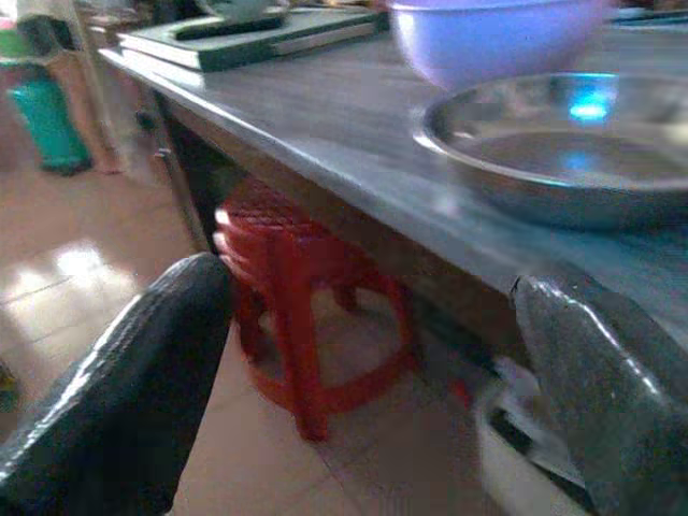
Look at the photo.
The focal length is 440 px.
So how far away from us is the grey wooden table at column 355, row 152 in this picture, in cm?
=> 24.7 cm
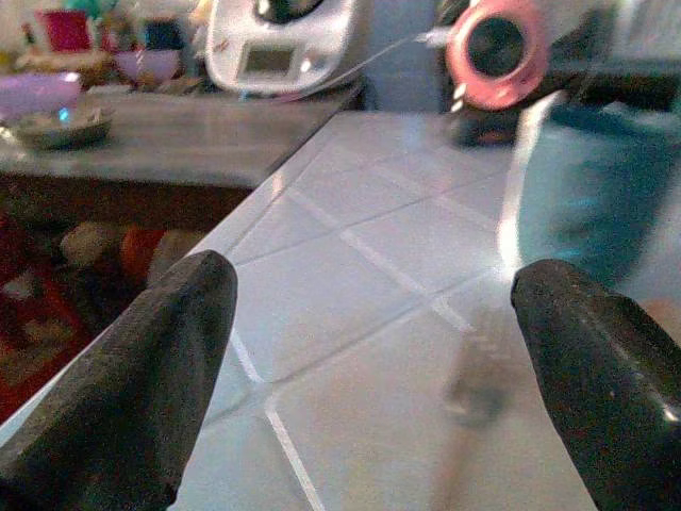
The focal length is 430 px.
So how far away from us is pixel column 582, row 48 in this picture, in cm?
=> 62.0 cm
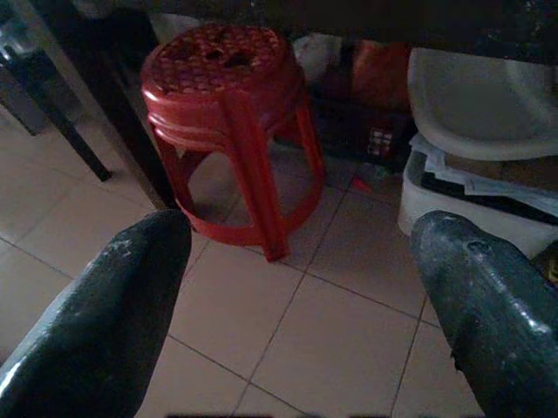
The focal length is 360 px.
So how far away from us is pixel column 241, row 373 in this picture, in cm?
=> 75.7 cm
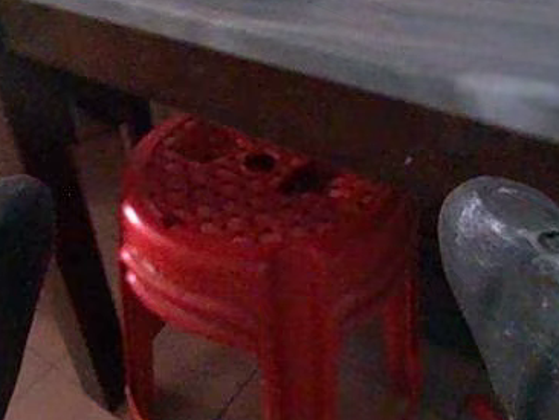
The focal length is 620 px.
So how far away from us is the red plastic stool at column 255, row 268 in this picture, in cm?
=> 51.8 cm
